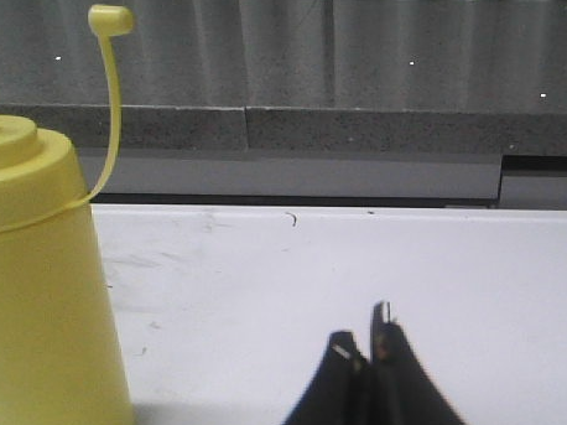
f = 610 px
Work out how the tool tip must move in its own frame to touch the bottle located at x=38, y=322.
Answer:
Left 5.1 inches, down 2.3 inches, forward 4.5 inches.
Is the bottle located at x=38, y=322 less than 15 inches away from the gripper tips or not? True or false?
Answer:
True.
